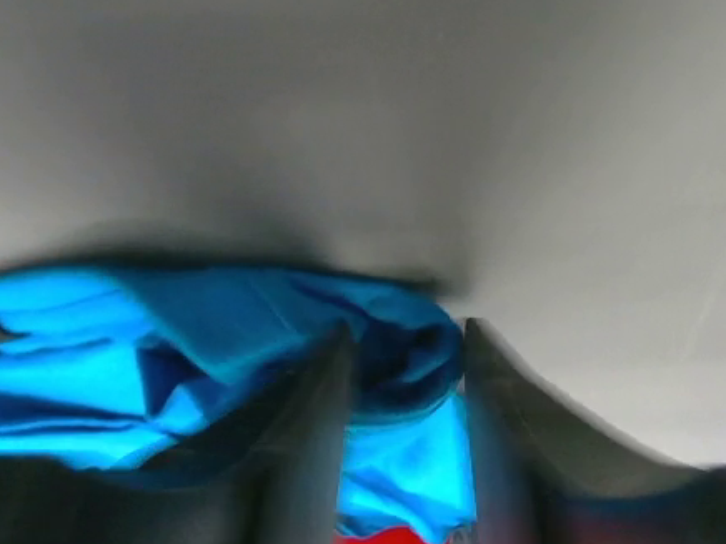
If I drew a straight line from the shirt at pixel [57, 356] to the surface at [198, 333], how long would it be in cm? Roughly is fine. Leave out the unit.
5
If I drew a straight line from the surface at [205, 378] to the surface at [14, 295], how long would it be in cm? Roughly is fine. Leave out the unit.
5
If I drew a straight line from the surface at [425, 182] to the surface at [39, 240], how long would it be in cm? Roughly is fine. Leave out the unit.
9
